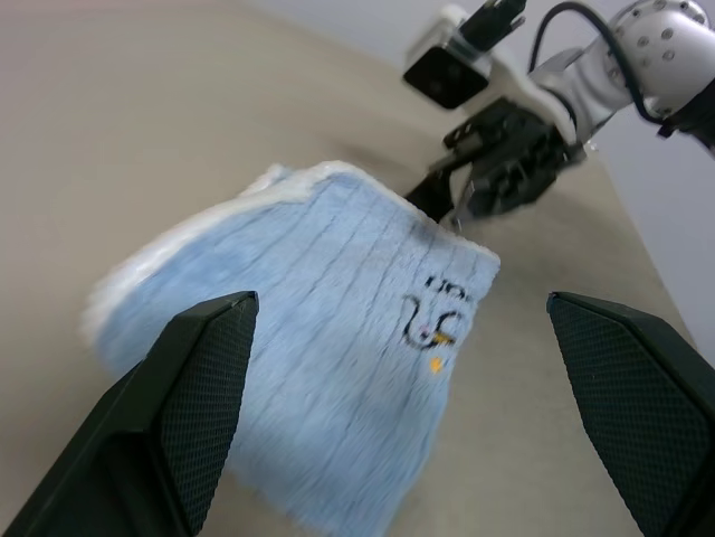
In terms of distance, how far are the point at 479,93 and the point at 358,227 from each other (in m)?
0.109

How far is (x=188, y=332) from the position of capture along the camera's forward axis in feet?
0.245

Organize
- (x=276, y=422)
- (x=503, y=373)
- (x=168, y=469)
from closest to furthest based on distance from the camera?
1. (x=168, y=469)
2. (x=276, y=422)
3. (x=503, y=373)

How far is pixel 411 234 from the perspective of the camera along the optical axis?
10.29 inches

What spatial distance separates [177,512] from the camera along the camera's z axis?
0.064 meters

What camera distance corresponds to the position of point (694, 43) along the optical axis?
0.793ft

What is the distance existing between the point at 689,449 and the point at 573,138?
0.729 ft

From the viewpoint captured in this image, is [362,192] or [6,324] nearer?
[6,324]

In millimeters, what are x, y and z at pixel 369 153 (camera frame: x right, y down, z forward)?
(9, -90, 340)

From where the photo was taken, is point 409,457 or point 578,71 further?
point 578,71

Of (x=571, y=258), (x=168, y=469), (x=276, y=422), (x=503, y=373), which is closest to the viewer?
(x=168, y=469)

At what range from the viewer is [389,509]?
0.474 feet

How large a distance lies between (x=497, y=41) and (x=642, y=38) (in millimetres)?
89

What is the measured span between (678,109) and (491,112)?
0.119 metres

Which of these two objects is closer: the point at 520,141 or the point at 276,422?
the point at 276,422

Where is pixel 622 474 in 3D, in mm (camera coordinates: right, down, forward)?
(45, 35, 74)

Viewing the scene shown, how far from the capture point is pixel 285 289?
0.634ft

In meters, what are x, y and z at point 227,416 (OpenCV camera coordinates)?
(-0.024, 0.027, 0.082)

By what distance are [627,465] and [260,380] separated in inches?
4.61

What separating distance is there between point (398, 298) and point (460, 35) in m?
0.150

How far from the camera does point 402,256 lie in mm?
242

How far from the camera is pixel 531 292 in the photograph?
269mm

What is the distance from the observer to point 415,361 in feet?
0.627
